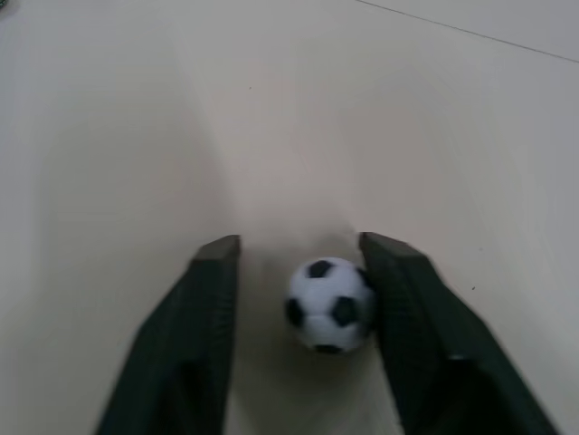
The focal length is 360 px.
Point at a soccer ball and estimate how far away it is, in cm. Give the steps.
Location: (330, 303)
Endpoints: (330, 257), (330, 352)
Apparent size = 352 - 257 = 95 px
True size: about 2.1 cm
Depth = focal length * true size / apparent size = 360 * 2.1 / 95 = 8.0 cm
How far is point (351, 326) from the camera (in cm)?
7.7
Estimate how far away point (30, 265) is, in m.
0.103
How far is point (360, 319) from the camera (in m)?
0.078
